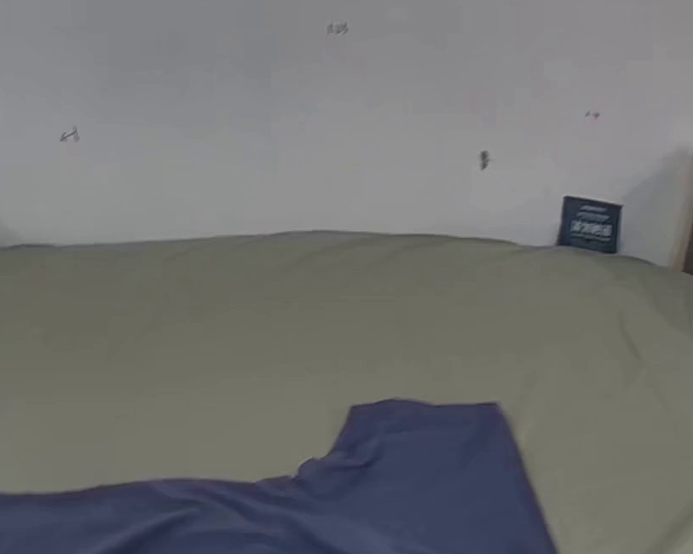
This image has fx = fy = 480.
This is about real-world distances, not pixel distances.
What's the as-the-crow-flies distance from the point at (x=187, y=337) to the point at (x=262, y=270)? Reply in plain English. -> The point at (x=187, y=337) and the point at (x=262, y=270) sit about 10.1in from each other.
How far does the point at (x=43, y=199) sit from the point at (x=473, y=445)? Reply in plain English. -> The distance of the point at (x=473, y=445) from the point at (x=43, y=199) is about 46.2in.
Distance of the point at (x=43, y=199) from the lens? Reply in plain English. -> Judging by eye, the point at (x=43, y=199) is 43.1in from the camera.
Let me know the depth of the point at (x=262, y=270). Reply in plain English. -> Looking through the camera, the point at (x=262, y=270) is about 32.9in away.
Depth estimate for the point at (x=380, y=406), please. Reply in plain English. -> From where the picture was taken, the point at (x=380, y=406) is about 18.1in away.
Where along the depth axis is the point at (x=473, y=445), counting from the camera? Reply in plain English. -> The z-distance from the camera to the point at (x=473, y=445) is 16.5in.
I'd like to know the distance between the point at (x=141, y=264) and the point at (x=274, y=372). Reply in plain English. -> The Euclidean distance from the point at (x=141, y=264) to the point at (x=274, y=372) measures 19.0in.
How far away from the viewer does the point at (x=274, y=372) sit? Reply in plain English. -> The camera is separated from the point at (x=274, y=372) by 20.9in.
